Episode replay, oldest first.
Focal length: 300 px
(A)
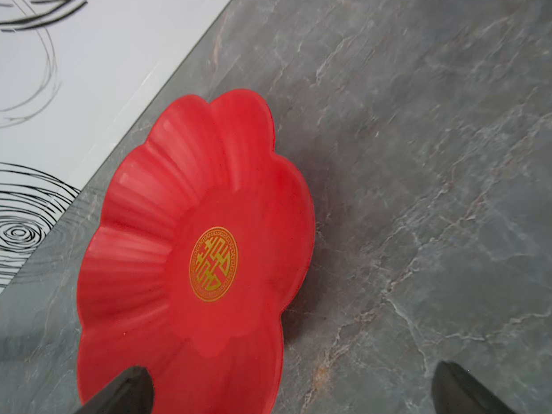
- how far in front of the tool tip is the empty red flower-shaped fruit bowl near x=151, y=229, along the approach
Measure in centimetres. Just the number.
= 20.0
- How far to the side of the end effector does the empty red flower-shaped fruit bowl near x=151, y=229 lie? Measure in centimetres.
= 13.8 left
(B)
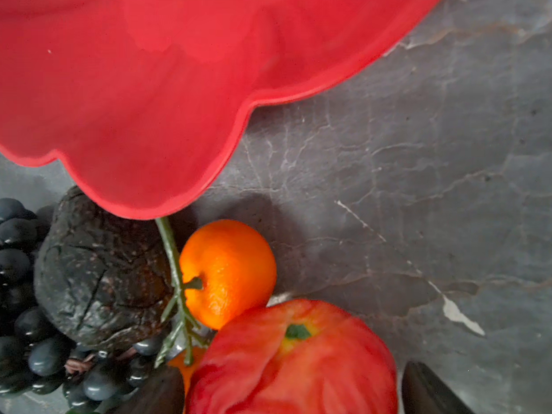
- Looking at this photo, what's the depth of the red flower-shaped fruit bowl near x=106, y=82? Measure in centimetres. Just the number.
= 14.7
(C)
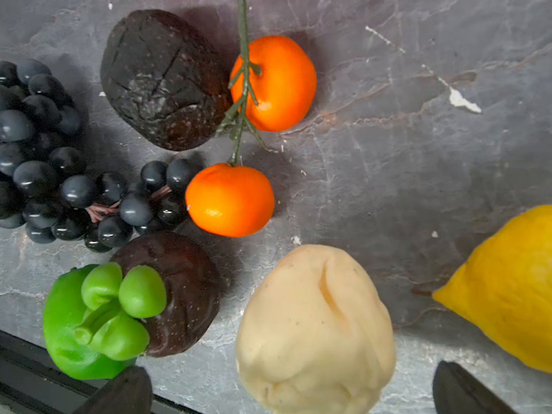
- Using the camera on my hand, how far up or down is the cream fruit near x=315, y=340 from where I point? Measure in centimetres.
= 0.5 up
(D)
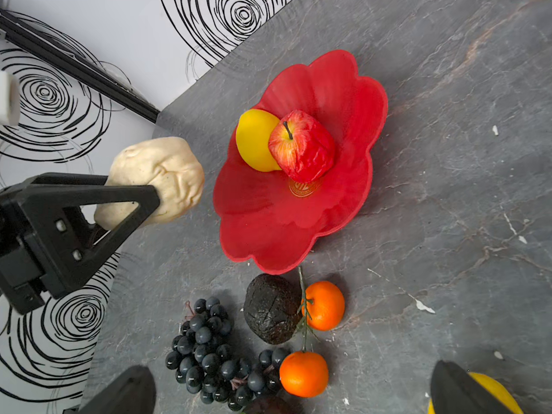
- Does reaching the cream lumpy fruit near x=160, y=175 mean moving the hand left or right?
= left
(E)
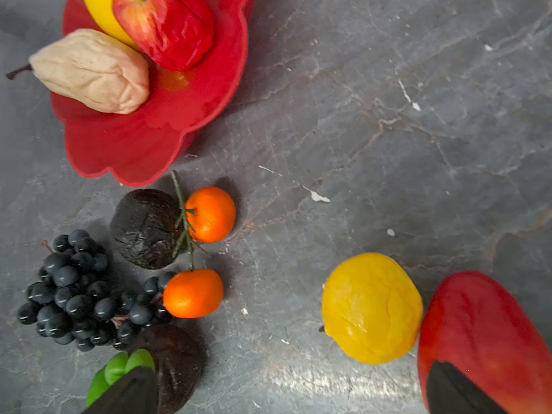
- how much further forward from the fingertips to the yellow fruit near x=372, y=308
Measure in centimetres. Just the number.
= 4.9
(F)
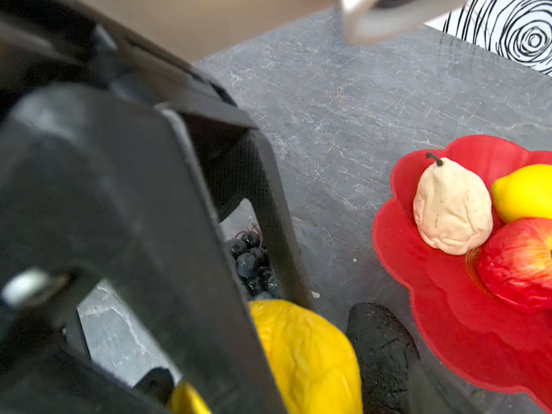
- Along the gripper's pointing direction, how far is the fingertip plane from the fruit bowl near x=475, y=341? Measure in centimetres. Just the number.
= 10.4
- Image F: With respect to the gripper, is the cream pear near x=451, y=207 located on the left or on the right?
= right
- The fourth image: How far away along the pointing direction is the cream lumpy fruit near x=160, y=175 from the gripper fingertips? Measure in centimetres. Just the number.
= 15.7
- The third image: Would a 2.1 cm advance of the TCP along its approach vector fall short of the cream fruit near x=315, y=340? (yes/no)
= no
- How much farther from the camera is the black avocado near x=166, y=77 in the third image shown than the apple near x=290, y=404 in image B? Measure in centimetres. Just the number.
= 5.6
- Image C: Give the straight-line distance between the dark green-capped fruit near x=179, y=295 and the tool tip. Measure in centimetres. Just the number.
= 7.2
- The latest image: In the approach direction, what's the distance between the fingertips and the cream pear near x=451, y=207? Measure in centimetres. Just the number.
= 16.7
